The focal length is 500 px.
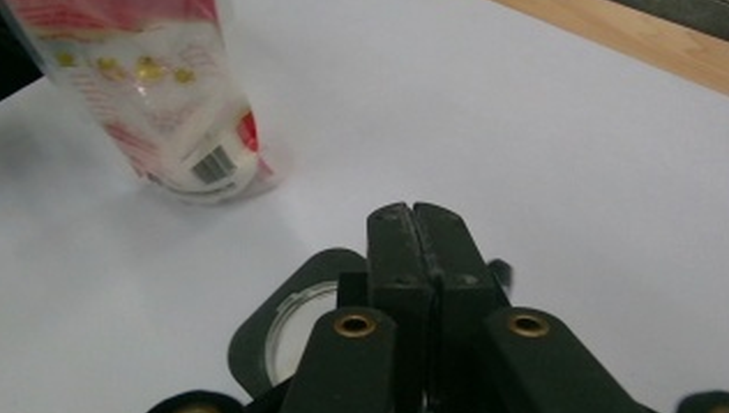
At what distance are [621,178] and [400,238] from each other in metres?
0.27

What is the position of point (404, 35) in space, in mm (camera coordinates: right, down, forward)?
(35, -148, 439)

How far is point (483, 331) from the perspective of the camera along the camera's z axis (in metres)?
0.07

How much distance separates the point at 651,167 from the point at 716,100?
75 mm

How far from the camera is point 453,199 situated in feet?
1.08

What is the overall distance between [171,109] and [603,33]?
1.147ft

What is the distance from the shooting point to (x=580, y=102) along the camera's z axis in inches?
14.00

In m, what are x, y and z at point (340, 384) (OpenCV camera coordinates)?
(-0.003, 0.021, 0.060)

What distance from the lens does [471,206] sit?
32.2cm

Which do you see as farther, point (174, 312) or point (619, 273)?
point (174, 312)

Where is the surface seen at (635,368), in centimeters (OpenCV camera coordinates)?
(13.5, 8.0, 24.4)

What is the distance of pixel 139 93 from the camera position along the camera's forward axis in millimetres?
283

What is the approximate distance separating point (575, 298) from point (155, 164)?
0.880ft

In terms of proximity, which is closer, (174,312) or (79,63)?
(79,63)

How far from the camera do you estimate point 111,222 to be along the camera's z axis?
14.84 inches

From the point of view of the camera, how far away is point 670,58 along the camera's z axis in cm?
39.1

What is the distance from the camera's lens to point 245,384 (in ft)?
0.64

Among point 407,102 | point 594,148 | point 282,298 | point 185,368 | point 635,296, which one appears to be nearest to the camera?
point 282,298

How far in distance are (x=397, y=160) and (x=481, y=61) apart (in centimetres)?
11.7

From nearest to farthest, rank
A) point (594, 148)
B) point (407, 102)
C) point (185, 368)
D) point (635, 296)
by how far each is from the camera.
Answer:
point (635, 296), point (185, 368), point (594, 148), point (407, 102)

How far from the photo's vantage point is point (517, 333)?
0.07m

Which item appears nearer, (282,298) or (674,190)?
(282,298)

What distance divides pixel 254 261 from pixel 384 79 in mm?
183
